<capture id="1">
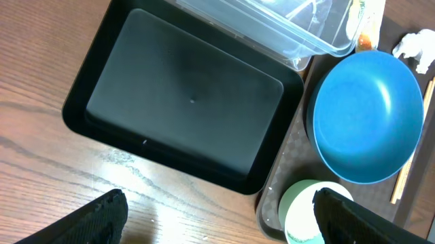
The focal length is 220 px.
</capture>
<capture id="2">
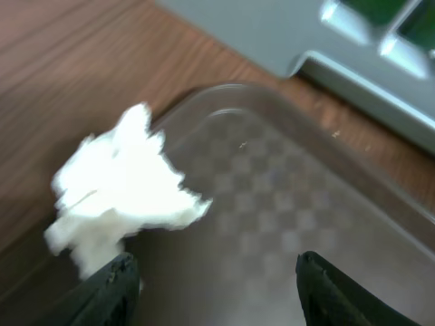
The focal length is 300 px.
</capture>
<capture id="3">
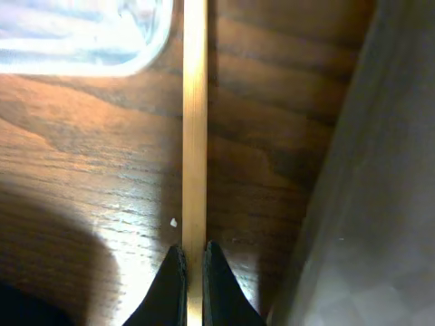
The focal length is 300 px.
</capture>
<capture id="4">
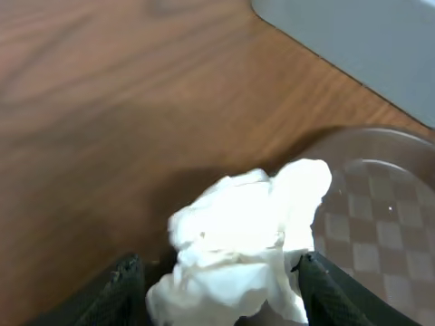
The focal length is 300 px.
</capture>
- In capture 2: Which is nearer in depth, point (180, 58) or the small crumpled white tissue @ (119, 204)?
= small crumpled white tissue @ (119, 204)
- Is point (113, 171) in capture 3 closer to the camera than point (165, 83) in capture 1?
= yes
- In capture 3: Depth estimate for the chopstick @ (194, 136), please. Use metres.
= 0.096
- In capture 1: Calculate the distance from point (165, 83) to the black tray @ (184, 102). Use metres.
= 0.037
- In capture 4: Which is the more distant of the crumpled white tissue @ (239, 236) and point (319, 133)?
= point (319, 133)
